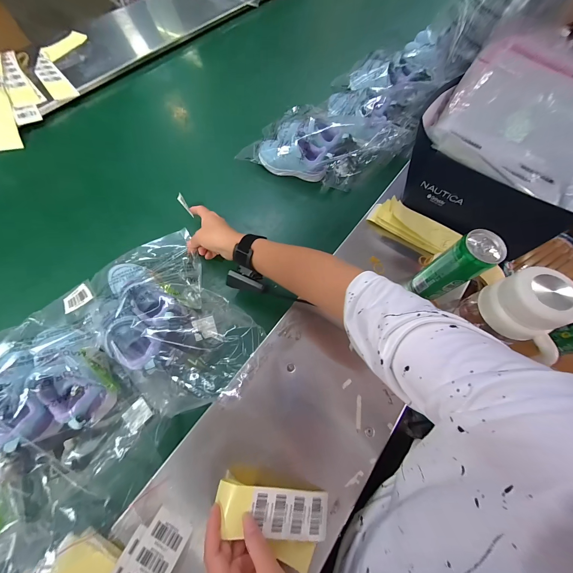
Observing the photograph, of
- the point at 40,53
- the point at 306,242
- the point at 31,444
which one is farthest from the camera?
the point at 40,53

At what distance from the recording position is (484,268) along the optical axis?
1.097ft

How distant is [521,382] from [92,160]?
82.9 cm

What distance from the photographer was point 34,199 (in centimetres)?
51.8

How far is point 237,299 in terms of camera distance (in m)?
0.478

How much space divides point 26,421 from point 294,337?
1.234 feet

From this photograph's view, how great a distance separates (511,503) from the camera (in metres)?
0.155

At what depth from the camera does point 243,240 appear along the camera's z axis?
15.38 inches

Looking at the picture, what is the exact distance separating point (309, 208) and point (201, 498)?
1.830 ft

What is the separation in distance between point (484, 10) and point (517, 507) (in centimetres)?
85.6

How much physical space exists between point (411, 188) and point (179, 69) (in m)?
0.758

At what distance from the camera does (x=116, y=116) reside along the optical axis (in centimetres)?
63.7

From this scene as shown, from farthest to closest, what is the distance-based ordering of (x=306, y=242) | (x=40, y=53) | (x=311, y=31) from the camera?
(x=311, y=31) > (x=40, y=53) > (x=306, y=242)

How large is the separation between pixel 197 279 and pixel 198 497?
322 mm

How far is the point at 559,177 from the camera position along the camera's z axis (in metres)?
0.491

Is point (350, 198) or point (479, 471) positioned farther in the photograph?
point (350, 198)

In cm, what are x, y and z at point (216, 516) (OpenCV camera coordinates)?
(-8.2, 26.9, 28.9)

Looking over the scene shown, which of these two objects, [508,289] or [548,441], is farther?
[508,289]

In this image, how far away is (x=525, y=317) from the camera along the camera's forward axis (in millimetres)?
345

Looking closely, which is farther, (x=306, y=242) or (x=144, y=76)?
(x=144, y=76)

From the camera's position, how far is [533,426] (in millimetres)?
151

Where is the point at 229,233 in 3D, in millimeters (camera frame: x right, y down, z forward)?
(-98, -91, 426)

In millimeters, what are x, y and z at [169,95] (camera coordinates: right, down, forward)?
(-341, -556, 720)
